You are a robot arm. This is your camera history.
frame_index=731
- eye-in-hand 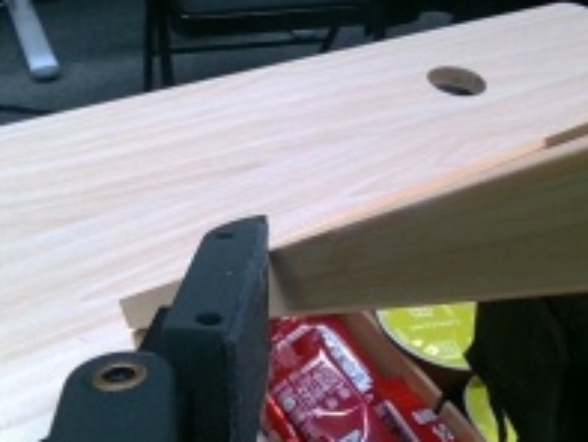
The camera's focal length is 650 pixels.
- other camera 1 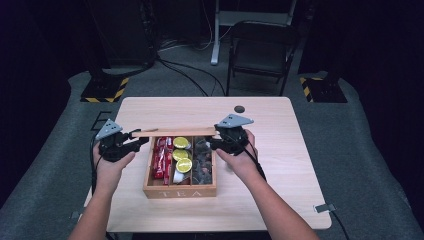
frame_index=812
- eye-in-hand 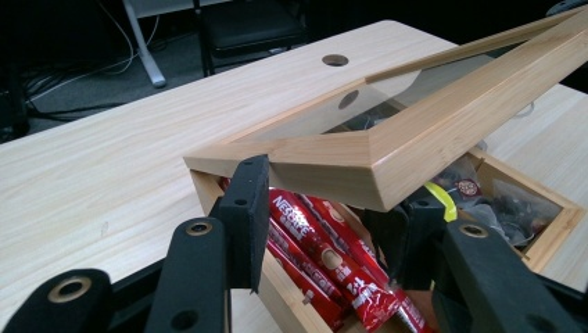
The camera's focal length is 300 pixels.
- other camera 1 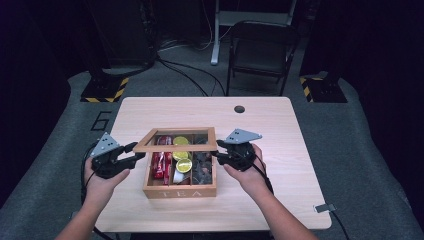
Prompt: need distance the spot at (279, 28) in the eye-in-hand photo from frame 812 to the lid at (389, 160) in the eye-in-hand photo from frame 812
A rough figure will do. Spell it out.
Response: One hundred twenty-three centimetres.

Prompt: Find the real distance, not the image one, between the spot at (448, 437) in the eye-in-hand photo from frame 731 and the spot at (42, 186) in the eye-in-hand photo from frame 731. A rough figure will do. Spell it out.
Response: Thirty centimetres.

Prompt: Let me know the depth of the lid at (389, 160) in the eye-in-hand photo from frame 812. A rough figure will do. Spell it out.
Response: Seven centimetres.

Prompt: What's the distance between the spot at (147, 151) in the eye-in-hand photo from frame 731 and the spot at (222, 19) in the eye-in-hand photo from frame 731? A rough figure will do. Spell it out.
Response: Seventy-five centimetres.

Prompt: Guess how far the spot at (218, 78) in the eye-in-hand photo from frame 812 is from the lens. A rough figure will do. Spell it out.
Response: Fifty-two centimetres.

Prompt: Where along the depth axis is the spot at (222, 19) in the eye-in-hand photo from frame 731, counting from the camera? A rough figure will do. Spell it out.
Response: One hundred thirteen centimetres.

